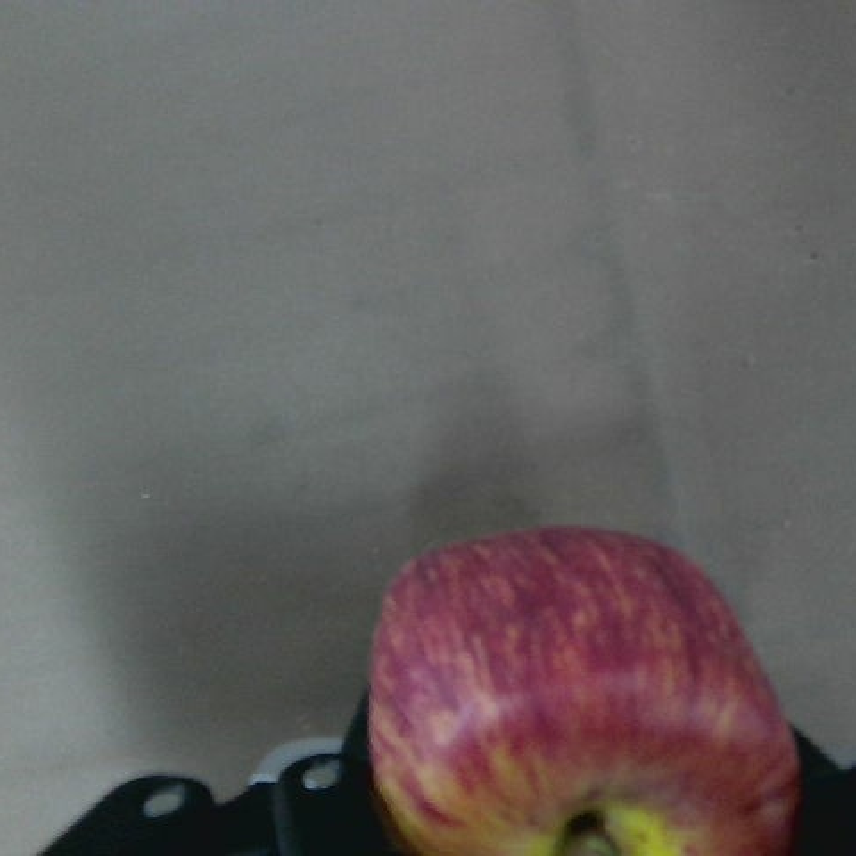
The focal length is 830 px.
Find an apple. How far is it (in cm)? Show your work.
Position in the image: (571, 699)
Endpoints: (370, 691), (773, 691)
Size in pixels = 773 - 370 = 403 px
Actual size ~ 5.6 cm
Distance from the camera = focal length * actual size / size in pixels = 830 * 5.6 / 403 = 11.5 cm
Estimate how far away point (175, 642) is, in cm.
17.8
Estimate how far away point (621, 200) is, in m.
0.155
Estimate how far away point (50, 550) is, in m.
0.175
